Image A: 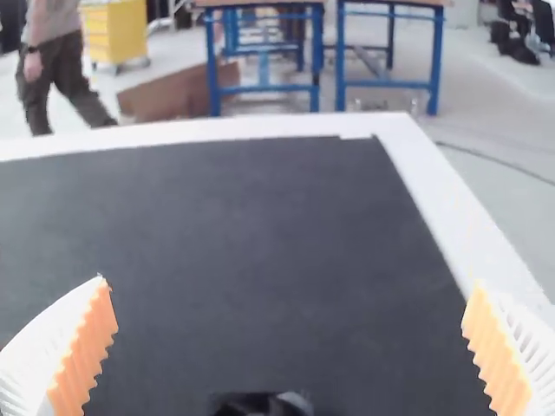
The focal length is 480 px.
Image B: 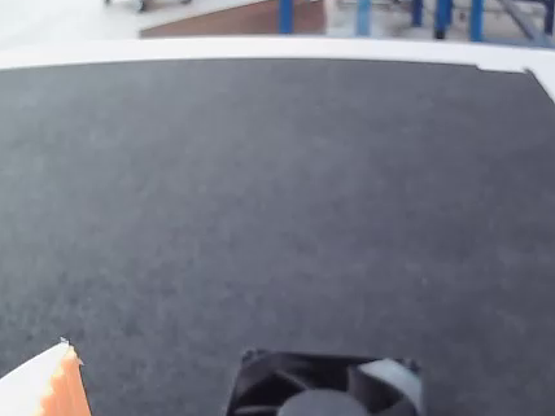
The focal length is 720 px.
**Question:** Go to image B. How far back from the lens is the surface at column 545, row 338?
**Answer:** 1.3 feet

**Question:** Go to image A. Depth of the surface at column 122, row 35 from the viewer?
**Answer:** 13.6 feet

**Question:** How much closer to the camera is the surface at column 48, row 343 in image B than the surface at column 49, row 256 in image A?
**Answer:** 0.7 feet

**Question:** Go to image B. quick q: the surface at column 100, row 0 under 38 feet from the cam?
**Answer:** yes

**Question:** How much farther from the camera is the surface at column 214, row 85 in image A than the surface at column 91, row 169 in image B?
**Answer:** 7.5 feet

